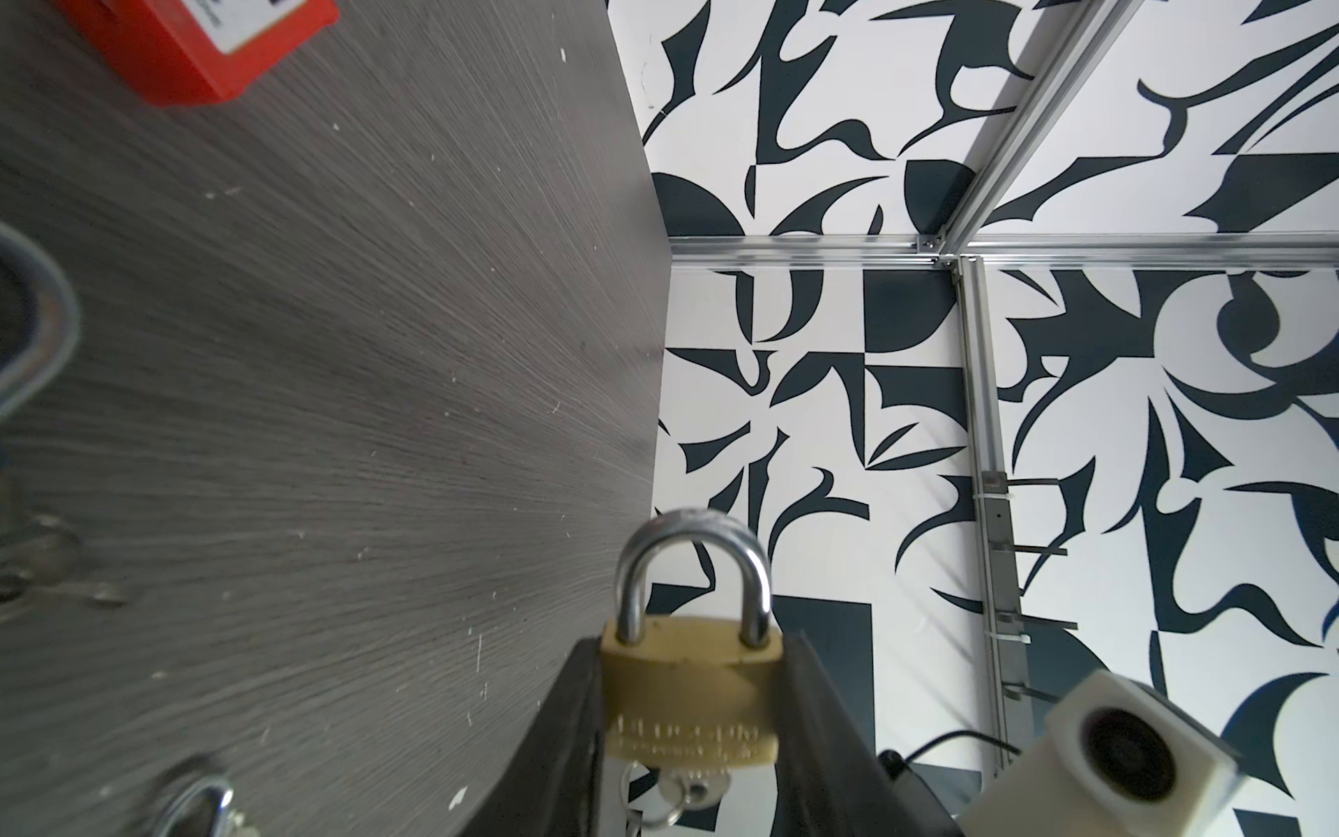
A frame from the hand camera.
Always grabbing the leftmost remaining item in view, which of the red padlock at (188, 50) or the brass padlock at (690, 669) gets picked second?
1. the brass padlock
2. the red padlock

1

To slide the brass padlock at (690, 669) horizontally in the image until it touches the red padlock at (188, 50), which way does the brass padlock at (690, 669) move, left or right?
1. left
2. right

1

